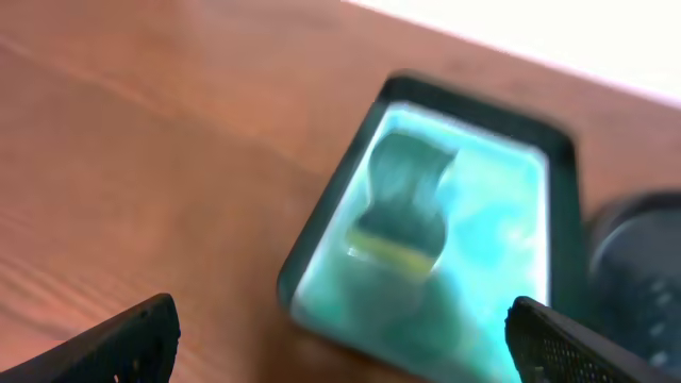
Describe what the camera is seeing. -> A dark-rimmed rectangular container with a pale turquoise inside sits on a brown wood-look surface, with a dark green and yellowish object in it. Part of another dark, rounded item shows at the right edge. Two black gripper tips poke in from the bottom of the view.
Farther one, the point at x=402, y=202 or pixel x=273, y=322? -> point at x=402, y=202
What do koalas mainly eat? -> Koalas mainly eat eucalyptus leaves.
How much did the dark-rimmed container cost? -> I can't tell what it cost from a photo.
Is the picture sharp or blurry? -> Most of the picture is blurry, though the gripper tips at the bottom look sharper.
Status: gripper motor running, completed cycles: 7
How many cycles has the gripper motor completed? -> 7 cycles
